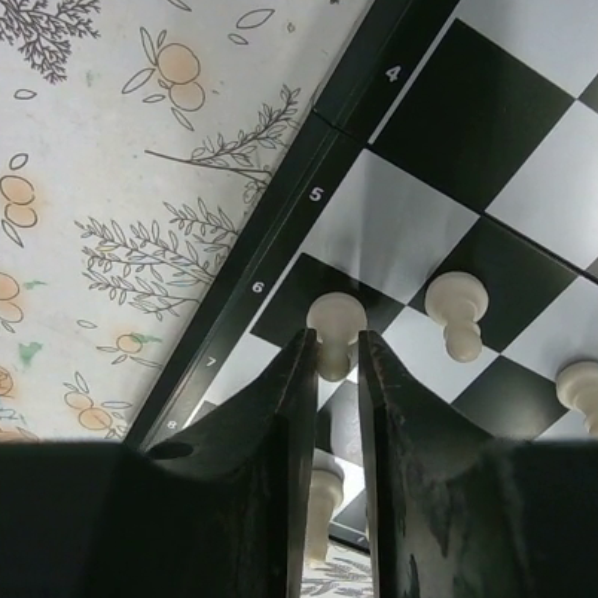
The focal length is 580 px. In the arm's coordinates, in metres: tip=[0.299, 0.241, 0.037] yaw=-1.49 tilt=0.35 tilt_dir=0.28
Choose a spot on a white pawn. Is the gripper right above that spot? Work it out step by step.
White pawn: pixel (455, 299)
Spot straight below the gripper: (333, 348)
Error right in the picture ≈ 0.030 m
Error up in the picture ≈ 0.013 m
Picture right, in the arm's axes = (cos(yaw), sin(yaw)) = (cos(-1.49), sin(-1.49)) = (0.081, -0.997)
Picture up, in the arm's axes = (-sin(yaw), cos(yaw)) = (0.997, 0.081)
Move = error right * picture right + error up * picture up = 0.030 * (0.081, -0.997) + 0.013 * (0.997, 0.081) = (0.015, -0.029) m
Target = tip + move = (0.299, 0.241) + (0.015, -0.029) = (0.314, 0.212) m
Length of the move = sqrt(0.015^2 + (-0.029)^2) = 0.033 m
Lined up (within 0.02 m)? 0.033 >= 0.02, so no
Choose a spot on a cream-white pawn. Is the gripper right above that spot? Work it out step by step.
Cream-white pawn: pixel (336, 314)
Spot straight below the gripper: (333, 348)
Error right in the picture ≈ 0.000 m
Error up in the picture ≈ 0.006 m
Picture right, in the arm's axes = (cos(yaw), sin(yaw)) = (cos(-1.49), sin(-1.49)) = (0.081, -0.997)
Picture up, in the arm's axes = (-sin(yaw), cos(yaw)) = (0.997, 0.081)
Move = error right * picture right + error up * picture up = 0.000 * (0.081, -0.997) + 0.006 * (0.997, 0.081) = (0.006, 0.000) m
Target = tip + move = (0.299, 0.241) + (0.006, 0.000) = (0.305, 0.241) m
Length of the move = sqrt(0.006^2 + 0.000^2) = 0.006 m
Lined up (within 0.02 m)? 0.006 < 0.02, so yes
